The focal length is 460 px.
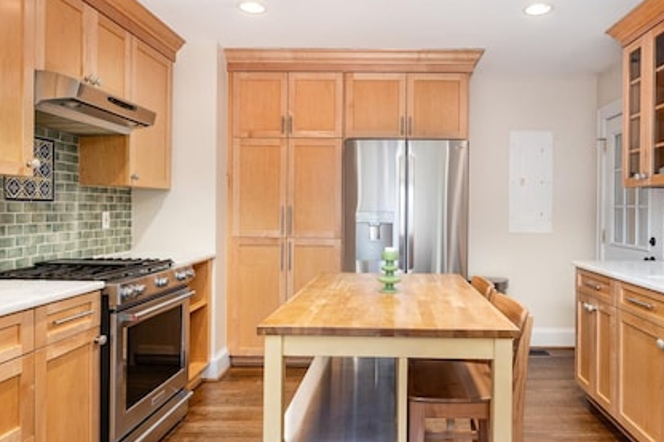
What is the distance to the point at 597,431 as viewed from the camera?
8.22 ft

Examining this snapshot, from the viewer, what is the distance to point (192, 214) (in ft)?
11.7

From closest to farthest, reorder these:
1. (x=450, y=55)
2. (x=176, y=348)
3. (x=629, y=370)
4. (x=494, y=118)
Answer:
(x=629, y=370) → (x=176, y=348) → (x=450, y=55) → (x=494, y=118)

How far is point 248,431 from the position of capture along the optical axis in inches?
108

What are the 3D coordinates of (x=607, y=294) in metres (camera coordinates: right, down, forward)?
(1.54, 0.41, 2.42)

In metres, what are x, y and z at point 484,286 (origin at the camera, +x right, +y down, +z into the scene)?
(0.76, 0.32, 2.23)

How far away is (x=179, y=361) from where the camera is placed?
287 cm

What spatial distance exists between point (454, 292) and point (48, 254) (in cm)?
226

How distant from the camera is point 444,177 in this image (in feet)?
11.1

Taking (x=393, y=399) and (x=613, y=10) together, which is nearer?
(x=393, y=399)

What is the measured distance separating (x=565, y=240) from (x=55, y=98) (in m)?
3.89

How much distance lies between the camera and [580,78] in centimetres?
394

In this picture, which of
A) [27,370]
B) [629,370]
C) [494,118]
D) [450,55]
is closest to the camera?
[27,370]

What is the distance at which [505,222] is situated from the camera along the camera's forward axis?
13.5 ft

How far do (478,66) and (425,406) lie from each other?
311 centimetres

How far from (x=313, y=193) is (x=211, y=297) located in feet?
3.50

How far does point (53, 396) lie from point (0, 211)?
105cm

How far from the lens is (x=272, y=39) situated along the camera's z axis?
11.2 feet

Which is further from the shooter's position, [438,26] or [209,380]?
[209,380]

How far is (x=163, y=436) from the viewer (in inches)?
107

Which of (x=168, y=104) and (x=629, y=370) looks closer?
(x=629, y=370)

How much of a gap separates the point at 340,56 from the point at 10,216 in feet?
7.58

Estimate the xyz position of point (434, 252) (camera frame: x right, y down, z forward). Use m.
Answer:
(0.78, 0.24, 3.41)
